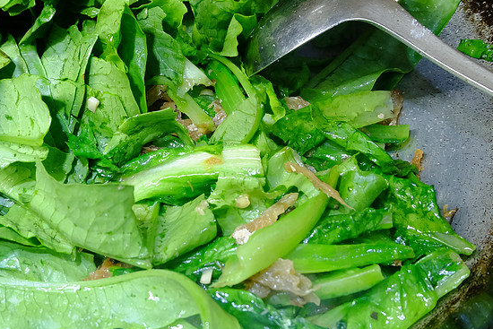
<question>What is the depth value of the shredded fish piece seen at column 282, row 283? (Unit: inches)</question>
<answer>Approximately 11.1 in</answer>
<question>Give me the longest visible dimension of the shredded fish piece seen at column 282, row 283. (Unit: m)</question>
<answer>Approximately 0.026 m</answer>
